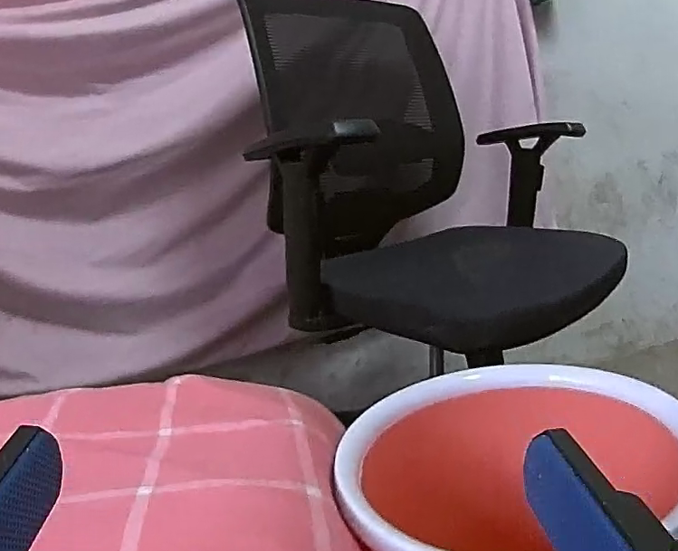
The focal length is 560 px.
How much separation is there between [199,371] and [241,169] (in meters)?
0.481

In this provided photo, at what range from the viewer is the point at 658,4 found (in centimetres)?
135.9

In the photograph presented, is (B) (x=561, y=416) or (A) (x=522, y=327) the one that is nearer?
(B) (x=561, y=416)

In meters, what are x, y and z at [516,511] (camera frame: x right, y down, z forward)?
(0.178, 0.230, 0.494)

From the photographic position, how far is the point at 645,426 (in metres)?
0.397

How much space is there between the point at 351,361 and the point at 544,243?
24.79 inches

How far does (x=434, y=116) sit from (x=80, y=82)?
753mm

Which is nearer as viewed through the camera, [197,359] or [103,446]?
[103,446]

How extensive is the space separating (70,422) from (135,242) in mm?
758

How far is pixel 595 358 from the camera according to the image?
1538mm

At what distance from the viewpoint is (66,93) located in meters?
1.052

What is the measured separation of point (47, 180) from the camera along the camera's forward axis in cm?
104.0

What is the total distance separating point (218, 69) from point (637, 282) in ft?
4.331

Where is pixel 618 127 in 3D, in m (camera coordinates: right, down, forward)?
(0.803, -0.414, 1.401)

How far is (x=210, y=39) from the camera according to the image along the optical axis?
3.606 ft

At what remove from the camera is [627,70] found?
1374 millimetres

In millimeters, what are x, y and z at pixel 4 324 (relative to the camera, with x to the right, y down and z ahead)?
(-737, 111, 1068)

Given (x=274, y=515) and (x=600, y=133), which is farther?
(x=600, y=133)

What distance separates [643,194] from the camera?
4.804ft

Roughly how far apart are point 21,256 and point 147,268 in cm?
28.4

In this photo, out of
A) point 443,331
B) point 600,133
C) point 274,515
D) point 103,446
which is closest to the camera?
point 274,515

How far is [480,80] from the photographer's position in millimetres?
1225

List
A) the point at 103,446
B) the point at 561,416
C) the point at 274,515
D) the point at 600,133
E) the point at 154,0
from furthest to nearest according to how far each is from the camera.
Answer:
the point at 600,133 > the point at 154,0 > the point at 561,416 > the point at 103,446 > the point at 274,515
